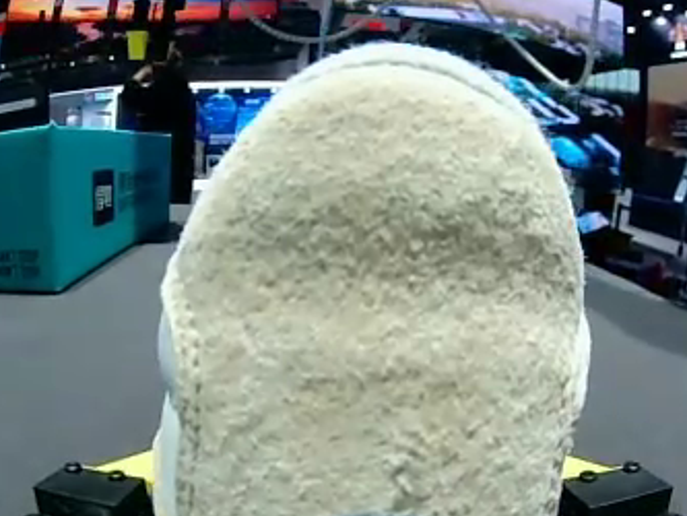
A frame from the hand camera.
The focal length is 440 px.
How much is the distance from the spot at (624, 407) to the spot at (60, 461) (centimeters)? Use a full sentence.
The vector from the spot at (624, 407) to the spot at (60, 461) has a length of 26.9 centimetres.

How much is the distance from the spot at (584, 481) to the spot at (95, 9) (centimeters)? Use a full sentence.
The vector from the spot at (584, 481) to the spot at (95, 9) has a length of 615.8 centimetres.

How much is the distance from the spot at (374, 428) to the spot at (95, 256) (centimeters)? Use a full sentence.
The vector from the spot at (374, 428) to the spot at (95, 256) has a length of 42.6 centimetres.

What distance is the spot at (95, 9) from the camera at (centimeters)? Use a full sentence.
The camera is separated from the spot at (95, 9) by 421.7 centimetres.

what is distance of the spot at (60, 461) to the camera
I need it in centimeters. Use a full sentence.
The spot at (60, 461) lies at roughly 13.3 centimetres from the camera.

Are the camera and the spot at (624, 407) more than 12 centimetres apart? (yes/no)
Yes.

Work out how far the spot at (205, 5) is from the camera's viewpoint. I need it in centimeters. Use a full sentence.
Relative to the camera, the spot at (205, 5) sits at a depth of 443.9 centimetres.

